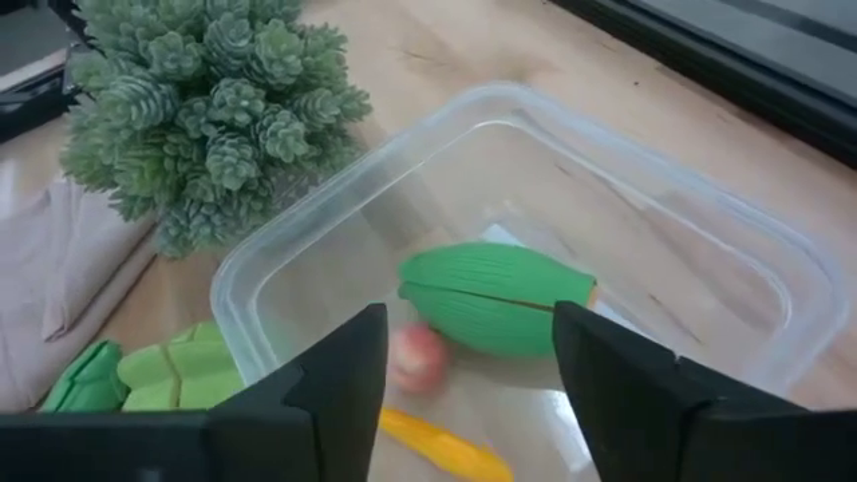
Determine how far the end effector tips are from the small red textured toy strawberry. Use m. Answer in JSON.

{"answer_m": 0.104}

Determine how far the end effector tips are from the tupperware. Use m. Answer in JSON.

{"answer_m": 0.177}

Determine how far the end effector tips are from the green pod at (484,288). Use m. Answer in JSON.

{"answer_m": 0.066}

